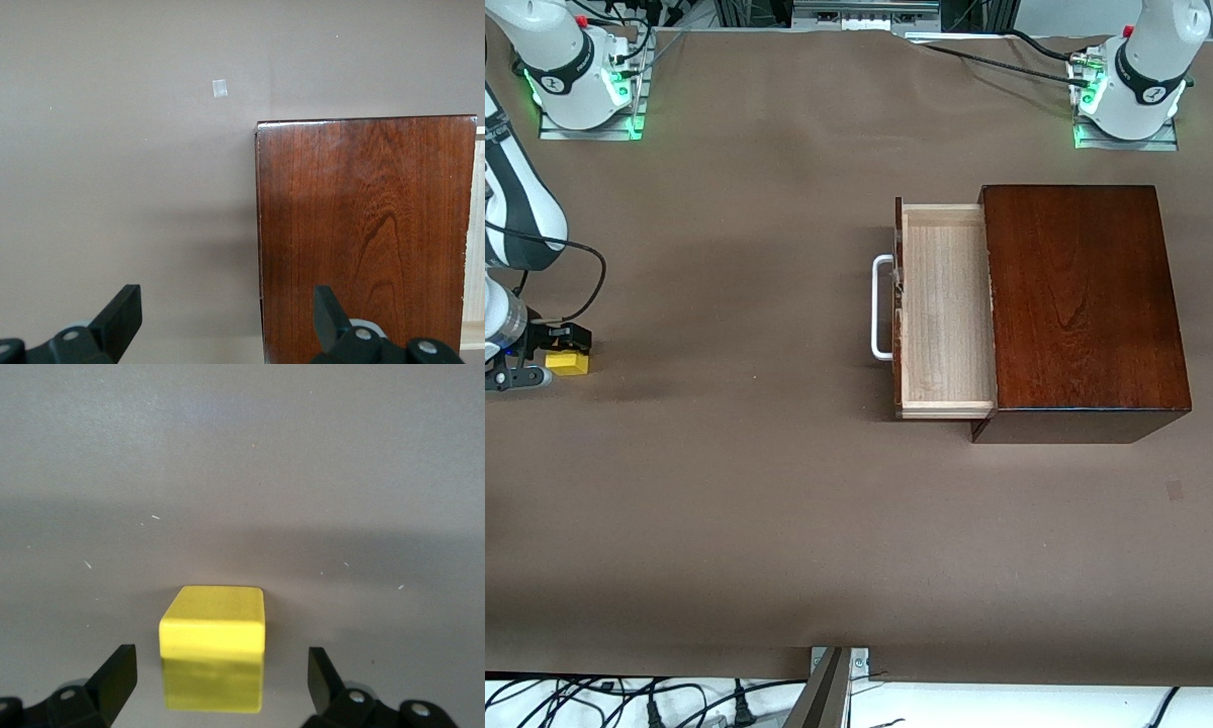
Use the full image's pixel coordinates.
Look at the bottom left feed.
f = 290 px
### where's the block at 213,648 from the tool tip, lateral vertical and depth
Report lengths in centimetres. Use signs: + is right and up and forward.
(-0.4, 1.5, -2.4)

